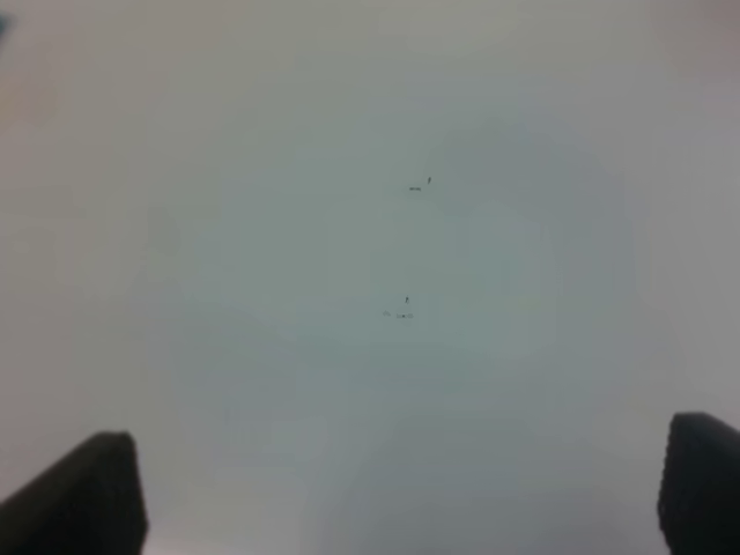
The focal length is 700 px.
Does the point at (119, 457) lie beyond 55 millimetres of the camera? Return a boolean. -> true
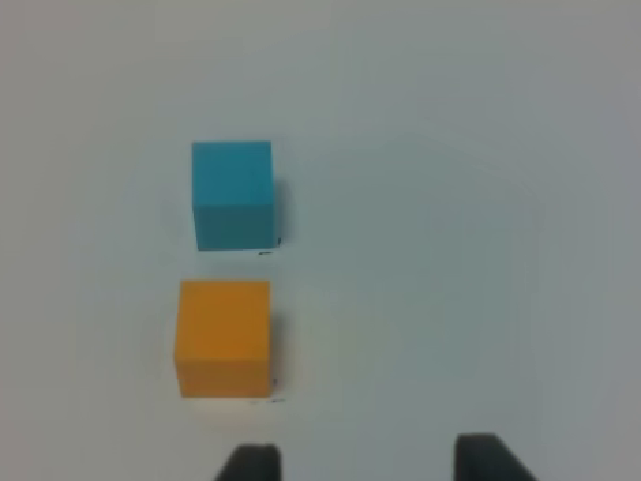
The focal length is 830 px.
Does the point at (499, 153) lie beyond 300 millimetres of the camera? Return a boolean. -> true
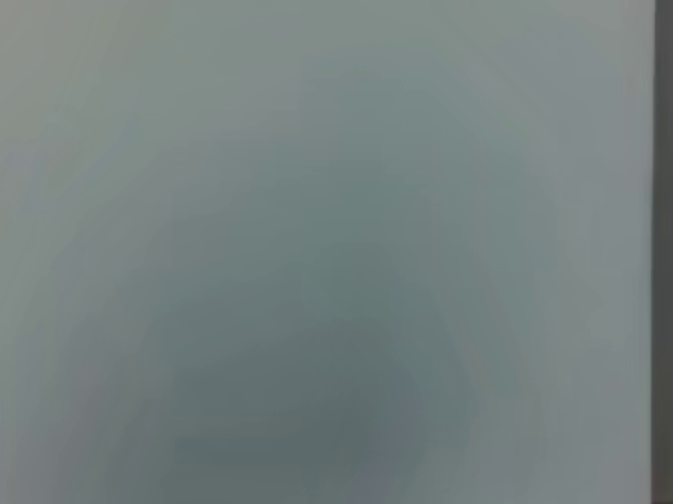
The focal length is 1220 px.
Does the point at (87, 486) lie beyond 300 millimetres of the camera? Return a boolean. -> true
